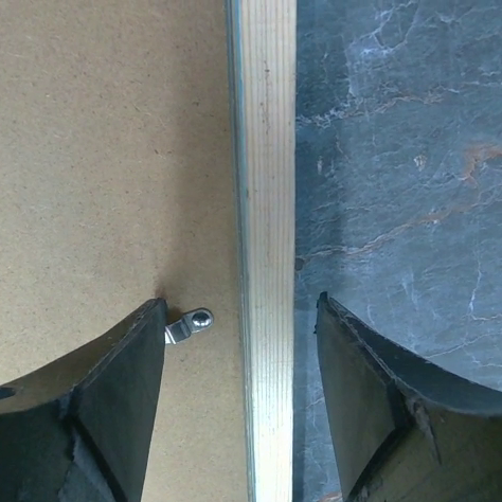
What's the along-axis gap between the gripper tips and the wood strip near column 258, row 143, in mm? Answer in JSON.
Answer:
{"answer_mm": 25}
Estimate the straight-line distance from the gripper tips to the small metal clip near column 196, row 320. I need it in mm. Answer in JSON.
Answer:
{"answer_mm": 17}
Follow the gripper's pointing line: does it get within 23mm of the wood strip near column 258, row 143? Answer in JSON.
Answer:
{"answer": false}
